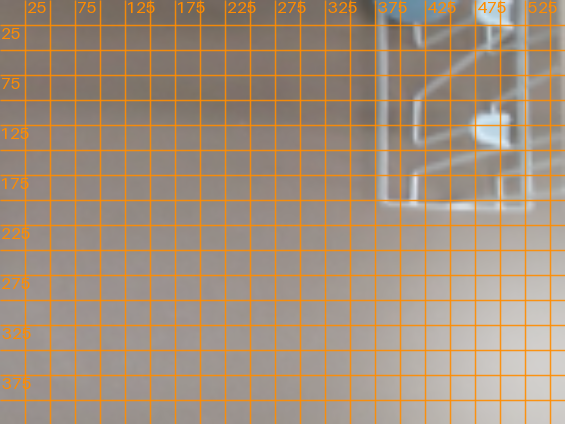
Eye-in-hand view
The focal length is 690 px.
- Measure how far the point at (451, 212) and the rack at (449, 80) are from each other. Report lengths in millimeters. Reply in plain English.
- distance from the point at (451, 212) to the rack at (449, 80) is roughly 117 millimeters
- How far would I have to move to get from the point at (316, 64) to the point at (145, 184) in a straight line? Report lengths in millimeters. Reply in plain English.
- The distance of the point at (316, 64) from the point at (145, 184) is about 183 millimeters.
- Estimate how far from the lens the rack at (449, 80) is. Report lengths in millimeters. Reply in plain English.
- The photo places the rack at (449, 80) at a depth of 630 millimeters.
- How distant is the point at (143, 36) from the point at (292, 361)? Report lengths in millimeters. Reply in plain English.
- The point at (292, 361) and the point at (143, 36) sit about 300 millimeters from each other.
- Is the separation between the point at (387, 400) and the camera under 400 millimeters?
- nope
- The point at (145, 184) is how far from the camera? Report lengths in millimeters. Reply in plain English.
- The depth of the point at (145, 184) is 563 millimeters.
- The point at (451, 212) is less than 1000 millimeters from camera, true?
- yep
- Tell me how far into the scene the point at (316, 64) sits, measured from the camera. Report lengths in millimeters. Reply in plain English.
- The point at (316, 64) sits 603 millimeters from the camera.
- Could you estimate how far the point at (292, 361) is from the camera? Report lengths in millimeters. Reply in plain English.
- The point at (292, 361) has a depth from the camera of 581 millimeters.
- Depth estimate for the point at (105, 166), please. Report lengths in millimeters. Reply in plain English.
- The distance from the camera to the point at (105, 166) is 556 millimeters.
